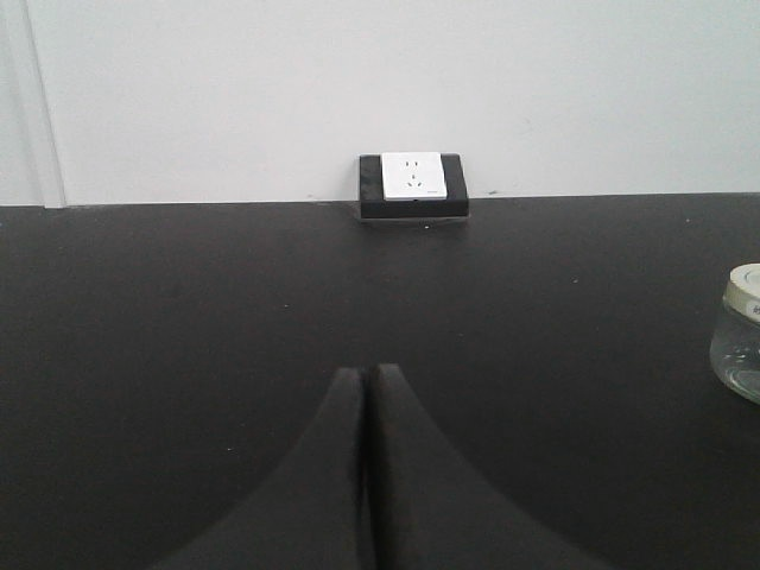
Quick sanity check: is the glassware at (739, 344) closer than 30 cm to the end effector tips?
No

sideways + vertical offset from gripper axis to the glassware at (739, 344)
25.8 cm right, 12.9 cm down

